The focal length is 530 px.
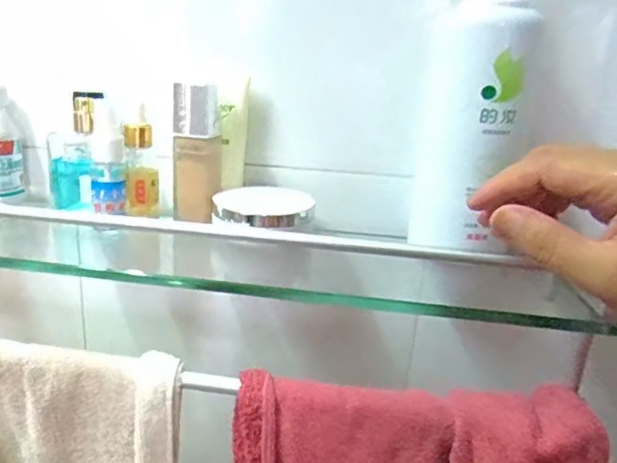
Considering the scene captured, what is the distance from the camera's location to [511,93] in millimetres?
338

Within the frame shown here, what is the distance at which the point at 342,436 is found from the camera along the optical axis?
1.122 ft

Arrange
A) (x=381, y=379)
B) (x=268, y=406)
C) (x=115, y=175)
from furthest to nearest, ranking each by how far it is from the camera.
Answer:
(x=381, y=379)
(x=115, y=175)
(x=268, y=406)

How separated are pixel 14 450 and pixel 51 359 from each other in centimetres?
10.3

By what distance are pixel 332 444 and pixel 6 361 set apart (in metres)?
0.23

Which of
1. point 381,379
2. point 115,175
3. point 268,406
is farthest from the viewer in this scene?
point 381,379

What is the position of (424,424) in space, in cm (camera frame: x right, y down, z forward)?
(7.1, 11.9, 33.2)

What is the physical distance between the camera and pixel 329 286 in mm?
461

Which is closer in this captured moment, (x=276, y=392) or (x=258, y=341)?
(x=276, y=392)

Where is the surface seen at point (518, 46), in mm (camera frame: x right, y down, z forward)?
(127, -112, 332)

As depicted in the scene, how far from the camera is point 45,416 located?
360 mm

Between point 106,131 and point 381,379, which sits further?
point 381,379

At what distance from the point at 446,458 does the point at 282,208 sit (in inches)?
7.56

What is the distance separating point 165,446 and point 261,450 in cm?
6.6

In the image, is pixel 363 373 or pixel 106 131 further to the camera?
pixel 363 373

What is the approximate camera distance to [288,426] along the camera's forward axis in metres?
0.34

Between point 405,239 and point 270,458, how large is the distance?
7.15 inches

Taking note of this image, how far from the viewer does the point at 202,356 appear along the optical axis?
481 millimetres

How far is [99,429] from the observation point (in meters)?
0.36

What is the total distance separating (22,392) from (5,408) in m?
0.03

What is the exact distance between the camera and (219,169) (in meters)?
0.40

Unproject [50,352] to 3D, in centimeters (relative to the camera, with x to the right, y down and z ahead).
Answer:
(-17.8, 8.3, 35.1)

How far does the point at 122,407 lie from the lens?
0.35m
